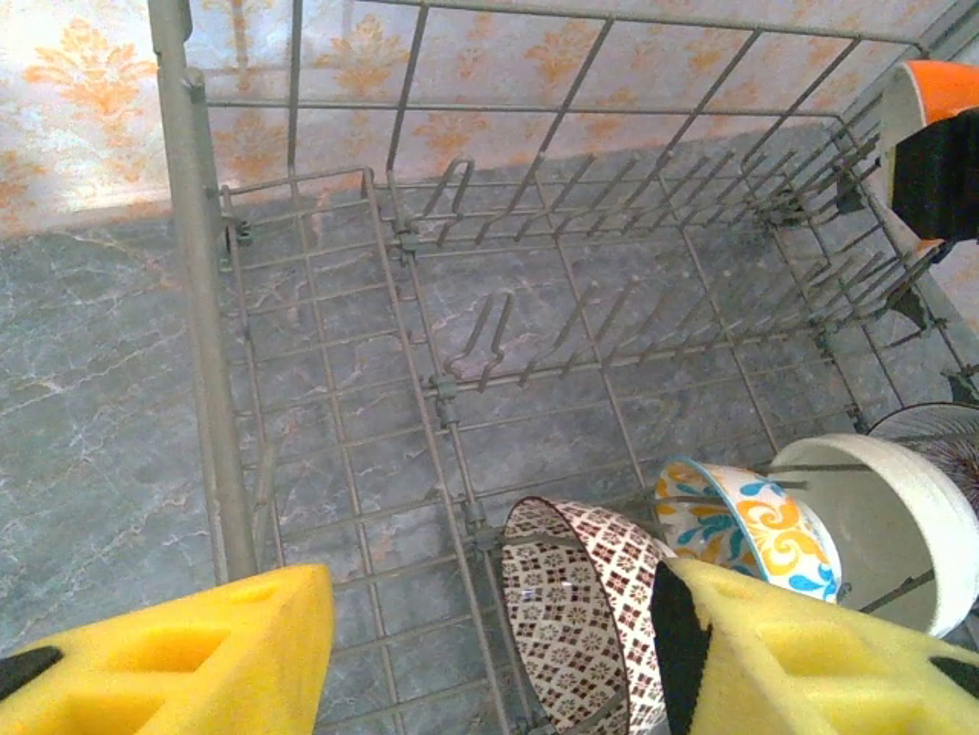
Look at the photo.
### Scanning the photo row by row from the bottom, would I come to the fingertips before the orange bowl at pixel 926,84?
Yes

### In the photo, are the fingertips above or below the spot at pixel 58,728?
Above

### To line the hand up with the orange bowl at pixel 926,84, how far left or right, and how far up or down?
24.3 cm to the right, 7.0 cm up

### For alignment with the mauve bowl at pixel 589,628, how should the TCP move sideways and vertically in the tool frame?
5.3 cm to the right, 19.0 cm down

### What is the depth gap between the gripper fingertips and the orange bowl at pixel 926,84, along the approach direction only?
About 30.5 cm

